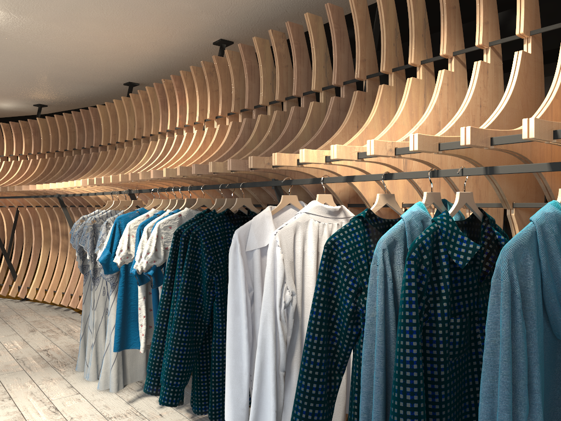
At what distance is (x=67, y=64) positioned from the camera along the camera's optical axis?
5.03 meters

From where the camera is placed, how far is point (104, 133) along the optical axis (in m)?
5.77

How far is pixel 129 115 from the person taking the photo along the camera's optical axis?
5349mm

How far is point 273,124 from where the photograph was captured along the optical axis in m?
3.30

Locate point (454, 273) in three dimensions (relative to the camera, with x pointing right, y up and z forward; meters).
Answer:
(0.55, -0.22, 1.54)

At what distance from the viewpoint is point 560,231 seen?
1.27 metres

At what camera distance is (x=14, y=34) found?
4133 mm

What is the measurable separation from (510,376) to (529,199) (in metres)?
1.13

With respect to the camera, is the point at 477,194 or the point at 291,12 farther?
the point at 291,12

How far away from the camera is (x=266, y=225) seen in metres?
2.17

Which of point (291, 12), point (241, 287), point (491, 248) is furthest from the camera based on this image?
point (291, 12)

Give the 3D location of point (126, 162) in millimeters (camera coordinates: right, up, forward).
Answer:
(-1620, 417, 5121)

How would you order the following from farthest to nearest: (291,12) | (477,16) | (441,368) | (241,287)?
(291,12) → (477,16) → (241,287) → (441,368)

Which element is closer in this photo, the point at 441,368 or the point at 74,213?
the point at 441,368

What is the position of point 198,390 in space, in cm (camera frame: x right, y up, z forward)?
(-43, -98, 253)

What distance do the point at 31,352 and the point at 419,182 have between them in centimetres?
389

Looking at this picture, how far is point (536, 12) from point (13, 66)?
493cm

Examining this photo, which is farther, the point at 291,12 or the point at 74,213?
the point at 74,213

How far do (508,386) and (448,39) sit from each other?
5.65 ft

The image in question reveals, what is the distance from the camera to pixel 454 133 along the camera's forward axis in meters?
2.05

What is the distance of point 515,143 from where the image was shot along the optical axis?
4.81 feet

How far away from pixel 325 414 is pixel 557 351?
74cm

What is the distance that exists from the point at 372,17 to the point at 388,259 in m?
3.21
